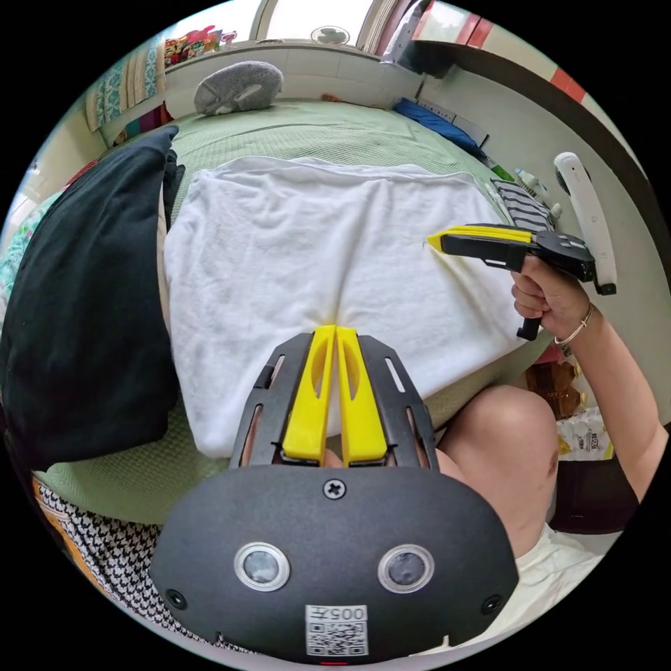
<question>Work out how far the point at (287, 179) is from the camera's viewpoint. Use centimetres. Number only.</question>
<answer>28</answer>
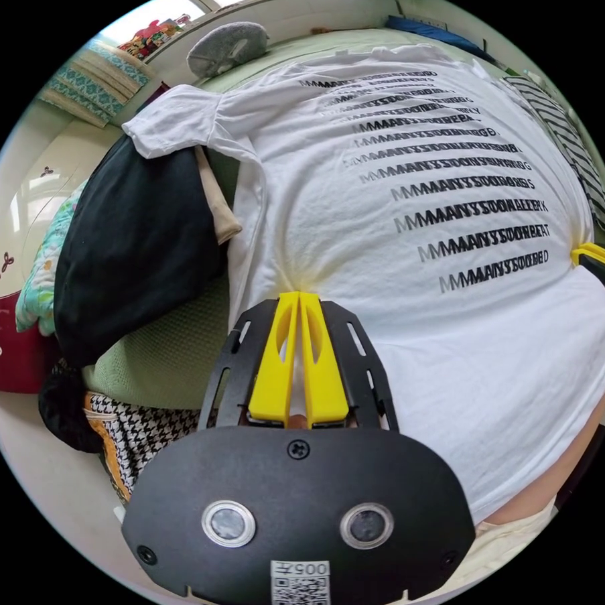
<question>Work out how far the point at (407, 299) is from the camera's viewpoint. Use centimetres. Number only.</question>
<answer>17</answer>
